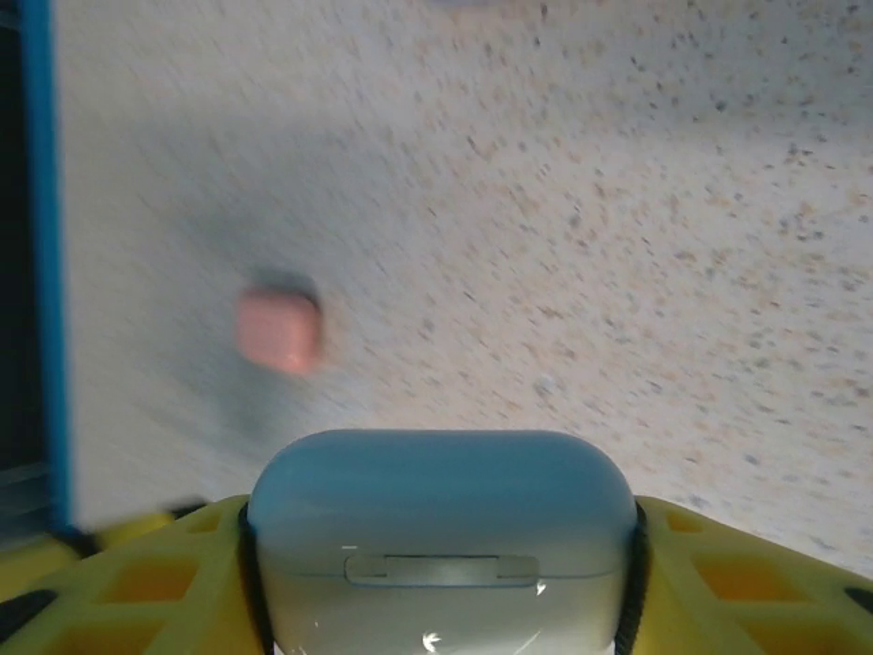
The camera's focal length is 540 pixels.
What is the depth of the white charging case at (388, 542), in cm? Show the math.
Actual span ≈ 5.2 cm
Edges: (257, 542), (629, 542)
Span in the image = 629 − 257 = 372 px
Distance = focal length × actual span ÷ span in the image = 540 × 5.2 ÷ 372 = 7.5 cm
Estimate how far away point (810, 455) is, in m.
0.180
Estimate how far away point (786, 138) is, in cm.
17.2
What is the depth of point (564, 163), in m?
0.214
